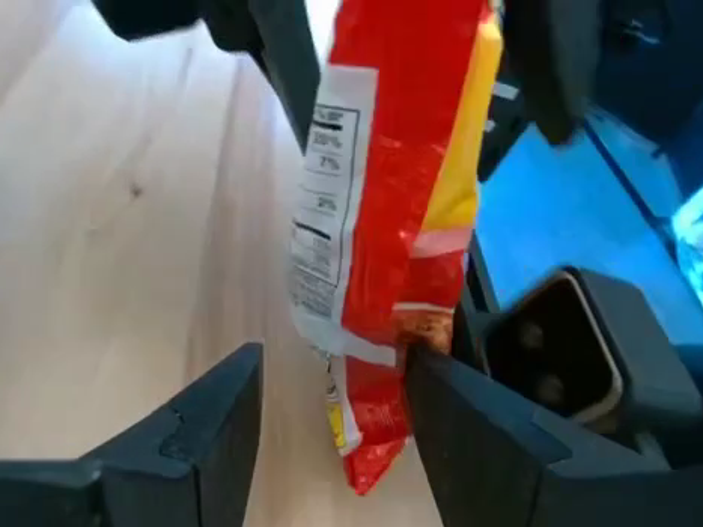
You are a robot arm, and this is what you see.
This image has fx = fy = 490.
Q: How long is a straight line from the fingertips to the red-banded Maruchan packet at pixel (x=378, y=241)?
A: Around 3.2 centimetres, I'd say.
